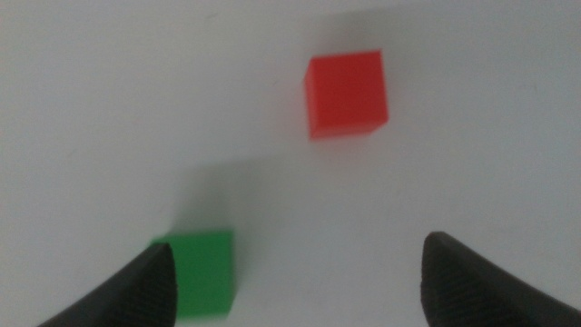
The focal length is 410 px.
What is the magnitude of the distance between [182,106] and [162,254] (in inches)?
9.20

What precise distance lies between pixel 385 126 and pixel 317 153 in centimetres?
5.9

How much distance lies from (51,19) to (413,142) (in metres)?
0.303

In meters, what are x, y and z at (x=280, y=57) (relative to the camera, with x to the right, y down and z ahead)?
(-0.012, -0.087, 0.332)

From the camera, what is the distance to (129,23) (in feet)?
1.072

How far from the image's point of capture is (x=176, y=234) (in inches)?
12.13

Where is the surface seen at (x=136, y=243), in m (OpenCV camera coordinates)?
(-0.118, 0.058, 0.307)

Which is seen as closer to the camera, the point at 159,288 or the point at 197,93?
the point at 159,288

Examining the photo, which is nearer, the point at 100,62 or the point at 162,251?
the point at 162,251

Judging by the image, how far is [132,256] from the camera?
1.006 feet

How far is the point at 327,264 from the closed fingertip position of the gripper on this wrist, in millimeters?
203

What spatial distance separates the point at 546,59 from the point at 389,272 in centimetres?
22.1

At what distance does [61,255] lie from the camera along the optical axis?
0.304 meters

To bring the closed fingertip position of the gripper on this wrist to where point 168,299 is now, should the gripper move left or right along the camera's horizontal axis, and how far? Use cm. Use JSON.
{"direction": "left", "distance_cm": 3.7}

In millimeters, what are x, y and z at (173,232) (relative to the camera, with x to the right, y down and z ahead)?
(-91, 50, 309)

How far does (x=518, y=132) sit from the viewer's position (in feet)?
1.099

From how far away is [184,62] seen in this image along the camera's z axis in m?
0.326

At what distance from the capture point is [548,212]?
32.7cm

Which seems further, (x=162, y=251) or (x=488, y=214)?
(x=488, y=214)

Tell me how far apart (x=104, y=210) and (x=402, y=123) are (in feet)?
0.788

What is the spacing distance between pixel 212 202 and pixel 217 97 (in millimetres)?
82

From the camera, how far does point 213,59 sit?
0.328m

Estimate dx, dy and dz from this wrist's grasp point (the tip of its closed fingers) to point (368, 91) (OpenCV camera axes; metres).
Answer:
(0.044, -0.078, 0.151)

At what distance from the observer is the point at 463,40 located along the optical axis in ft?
1.125

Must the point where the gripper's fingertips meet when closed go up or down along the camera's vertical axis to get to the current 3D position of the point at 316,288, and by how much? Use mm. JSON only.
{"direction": "down", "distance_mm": 65}

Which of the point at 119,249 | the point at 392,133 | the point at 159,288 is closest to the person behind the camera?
the point at 159,288

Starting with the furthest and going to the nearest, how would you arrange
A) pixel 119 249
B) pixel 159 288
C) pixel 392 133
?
1. pixel 392 133
2. pixel 119 249
3. pixel 159 288
